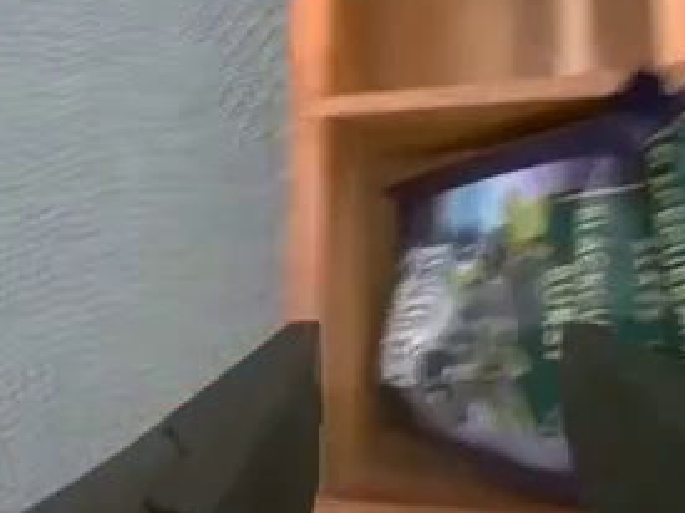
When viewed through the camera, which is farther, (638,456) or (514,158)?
(514,158)

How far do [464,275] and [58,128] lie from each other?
142 mm

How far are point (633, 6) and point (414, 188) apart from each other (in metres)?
0.064

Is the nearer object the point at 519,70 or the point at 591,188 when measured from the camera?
the point at 591,188

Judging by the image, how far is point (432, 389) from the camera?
0.530ft

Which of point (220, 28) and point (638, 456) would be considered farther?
point (220, 28)

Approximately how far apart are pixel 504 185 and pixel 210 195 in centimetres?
9.5

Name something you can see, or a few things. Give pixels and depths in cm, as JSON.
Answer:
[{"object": "dark sachet", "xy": [566, 297], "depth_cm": 13.8}]

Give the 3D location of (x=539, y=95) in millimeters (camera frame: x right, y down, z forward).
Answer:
(36, -29, 143)

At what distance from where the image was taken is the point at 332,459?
0.515 feet

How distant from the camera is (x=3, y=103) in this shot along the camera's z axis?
0.249 metres

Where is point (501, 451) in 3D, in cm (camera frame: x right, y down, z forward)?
(2.9, 3.6, 14.9)

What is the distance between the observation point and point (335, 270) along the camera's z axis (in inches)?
6.37

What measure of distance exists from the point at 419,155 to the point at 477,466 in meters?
0.066

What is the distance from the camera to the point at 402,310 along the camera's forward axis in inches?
6.74

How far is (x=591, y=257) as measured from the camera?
0.135 metres

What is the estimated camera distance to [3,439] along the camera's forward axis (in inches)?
9.32

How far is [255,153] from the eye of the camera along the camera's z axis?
0.712 feet
